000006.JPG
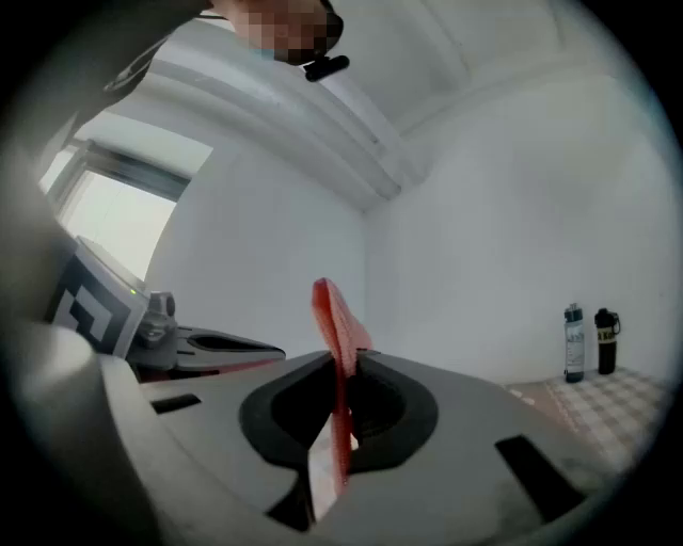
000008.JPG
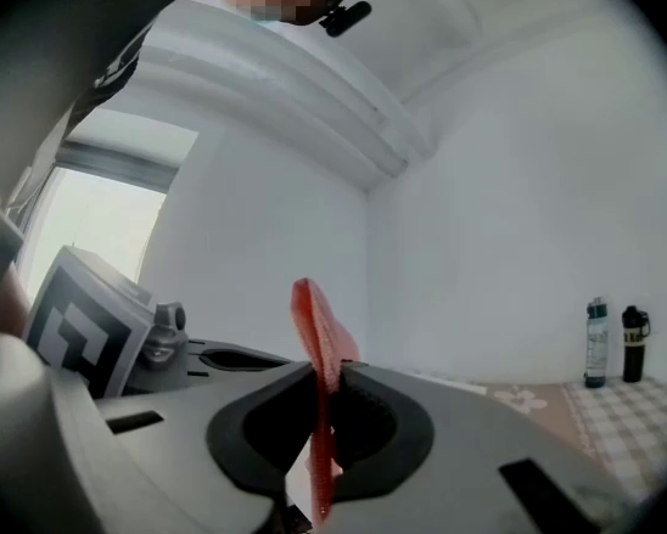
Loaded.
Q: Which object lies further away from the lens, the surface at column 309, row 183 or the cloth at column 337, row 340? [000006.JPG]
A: As for the surface at column 309, row 183 and the cloth at column 337, row 340, the farther away is the surface at column 309, row 183.
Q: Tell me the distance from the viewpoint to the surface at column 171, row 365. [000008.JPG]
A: The camera is separated from the surface at column 171, row 365 by 8 cm.
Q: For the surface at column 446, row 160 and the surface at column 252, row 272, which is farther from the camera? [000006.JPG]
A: Between the surface at column 252, row 272 and the surface at column 446, row 160, the one that lies farther from the camera is the surface at column 446, row 160.
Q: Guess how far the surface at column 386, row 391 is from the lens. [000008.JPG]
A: The z-distance from the camera to the surface at column 386, row 391 is 7 cm.
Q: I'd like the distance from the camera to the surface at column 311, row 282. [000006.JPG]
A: The surface at column 311, row 282 lies at roughly 82 cm from the camera.
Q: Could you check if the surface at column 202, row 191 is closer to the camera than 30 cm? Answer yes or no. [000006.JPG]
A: No
